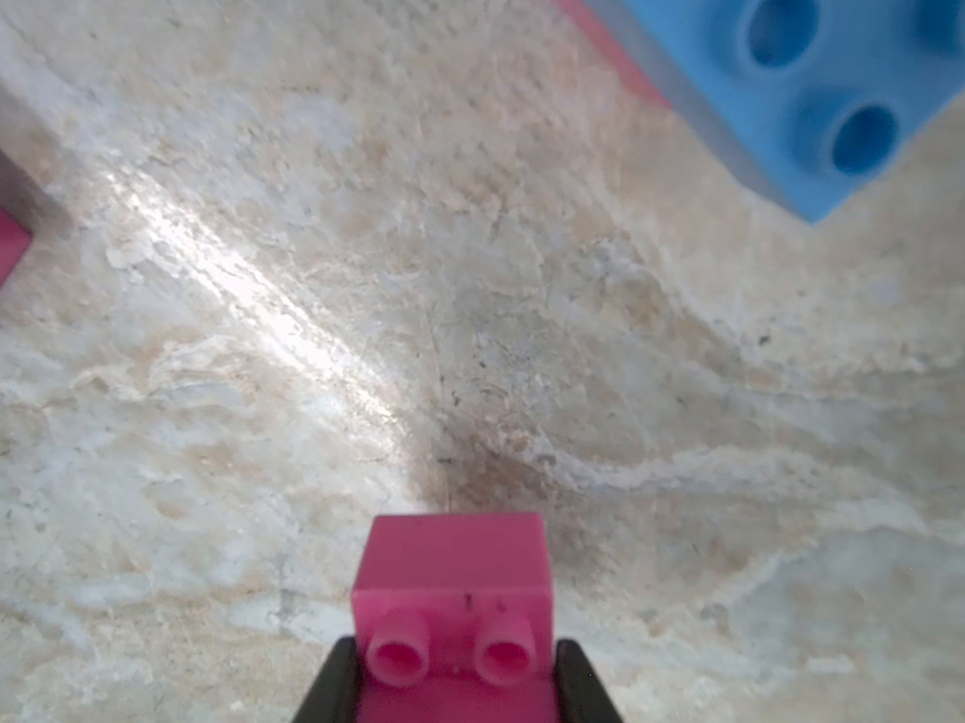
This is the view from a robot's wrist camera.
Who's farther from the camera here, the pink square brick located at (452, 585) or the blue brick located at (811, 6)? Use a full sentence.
Out of the pink square brick located at (452, 585) and the blue brick located at (811, 6), the one further from the camera is the pink square brick.
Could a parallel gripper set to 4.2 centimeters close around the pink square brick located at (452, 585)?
yes
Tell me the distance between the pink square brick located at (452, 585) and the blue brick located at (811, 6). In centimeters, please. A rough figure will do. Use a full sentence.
In the real scene, the pink square brick located at (452, 585) and the blue brick located at (811, 6) are separated by 8 centimeters, point to point.
